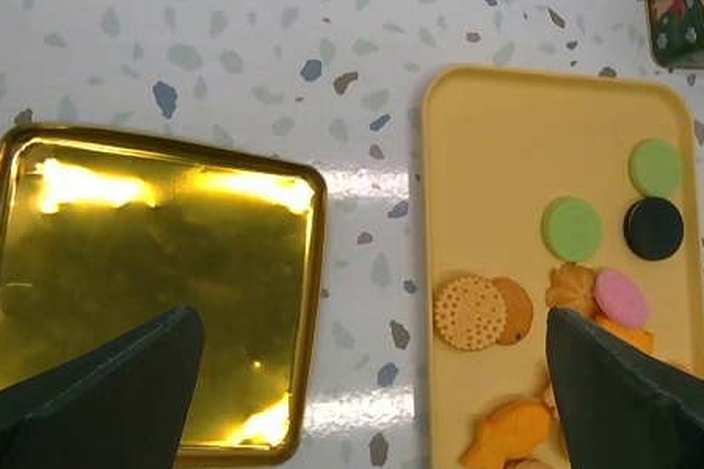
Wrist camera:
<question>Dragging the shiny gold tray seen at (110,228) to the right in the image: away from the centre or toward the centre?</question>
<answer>Toward the centre</answer>
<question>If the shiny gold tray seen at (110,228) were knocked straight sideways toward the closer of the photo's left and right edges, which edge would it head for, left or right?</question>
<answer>Left</answer>
